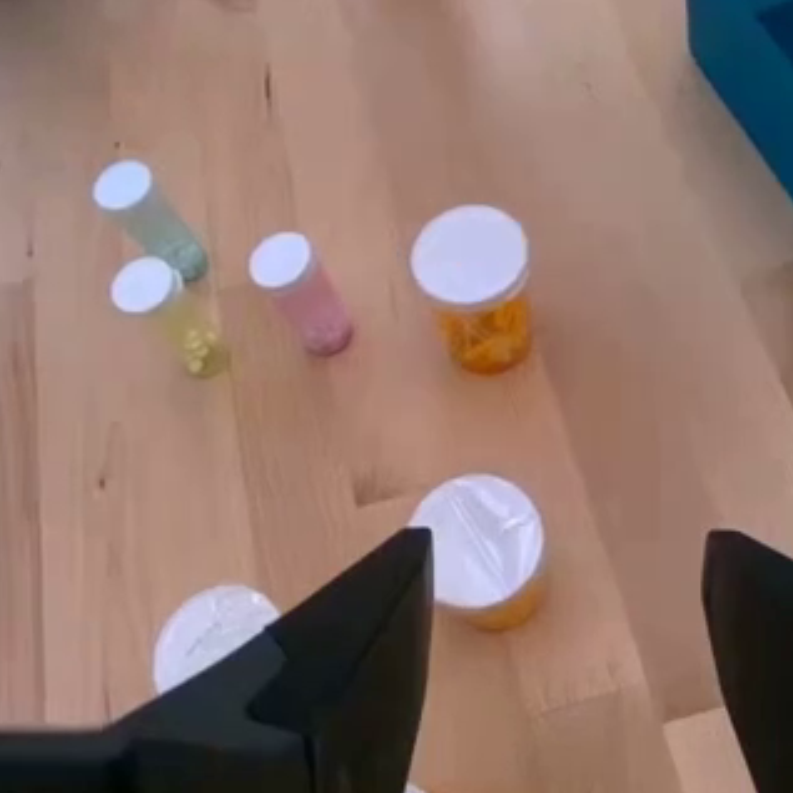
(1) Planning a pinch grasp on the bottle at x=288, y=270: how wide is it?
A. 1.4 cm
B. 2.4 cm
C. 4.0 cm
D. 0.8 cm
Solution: B
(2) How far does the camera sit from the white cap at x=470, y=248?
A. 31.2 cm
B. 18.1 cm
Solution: A
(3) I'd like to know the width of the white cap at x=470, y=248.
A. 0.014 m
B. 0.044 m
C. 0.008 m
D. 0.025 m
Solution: B
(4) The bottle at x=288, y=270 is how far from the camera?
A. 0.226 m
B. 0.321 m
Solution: B
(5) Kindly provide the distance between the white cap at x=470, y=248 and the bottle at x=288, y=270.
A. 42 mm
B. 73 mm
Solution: B
